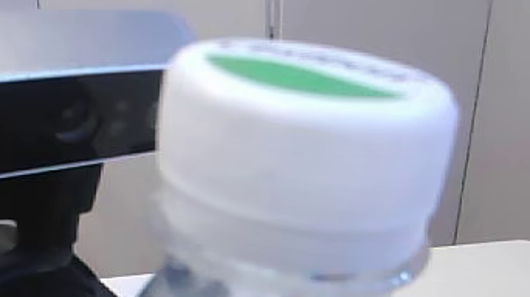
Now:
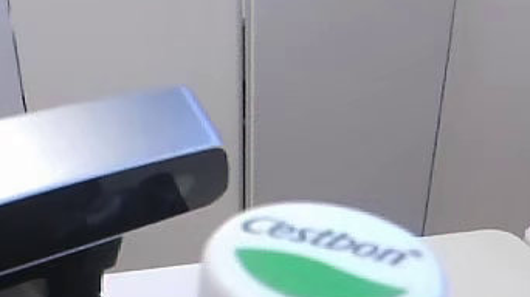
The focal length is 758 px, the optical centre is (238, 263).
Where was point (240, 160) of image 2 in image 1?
hidden
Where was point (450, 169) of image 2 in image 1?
[482, 180]
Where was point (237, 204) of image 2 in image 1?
hidden
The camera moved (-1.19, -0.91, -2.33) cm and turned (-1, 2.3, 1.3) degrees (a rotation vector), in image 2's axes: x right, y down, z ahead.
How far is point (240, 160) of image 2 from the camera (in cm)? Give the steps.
Match in image 1: hidden, so can't triangulate
Estimated depth ≈ 147.1 cm
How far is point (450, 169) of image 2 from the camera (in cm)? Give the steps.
Match in image 1: (482, 180)
Lens distortion: small
Corrected for the turn = (482, 180) rotated by (1, -2.3, -1.3) degrees = (447, 163)
Shift in y = 163 - 169 = -6 px, too small to triangulate
Estimated depth ≈ 161.4 cm
